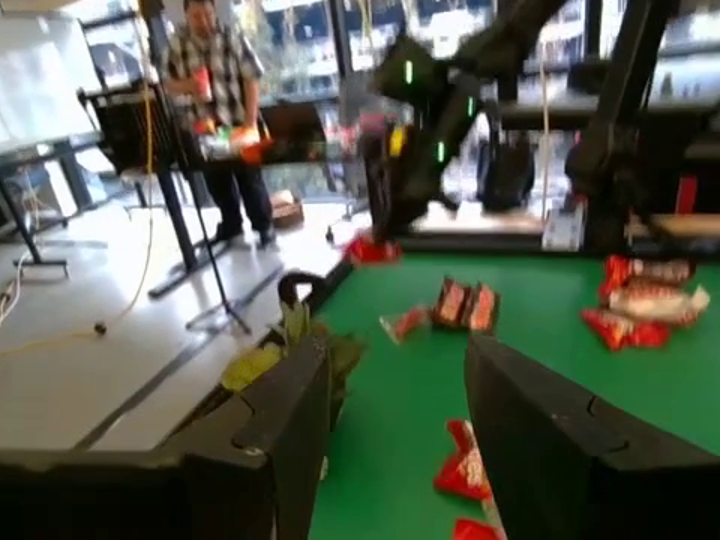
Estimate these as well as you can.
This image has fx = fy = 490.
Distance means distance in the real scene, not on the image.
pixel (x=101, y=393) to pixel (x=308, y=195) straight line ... 2.20 m
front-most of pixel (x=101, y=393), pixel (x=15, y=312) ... pixel (x=101, y=393)
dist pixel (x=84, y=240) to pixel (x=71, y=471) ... 4.64 m
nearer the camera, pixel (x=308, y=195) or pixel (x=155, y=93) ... pixel (x=155, y=93)
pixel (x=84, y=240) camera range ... 4.04 m
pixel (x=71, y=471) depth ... 0.04 m
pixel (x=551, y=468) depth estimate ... 0.07 m
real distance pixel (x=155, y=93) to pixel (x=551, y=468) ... 2.45 m
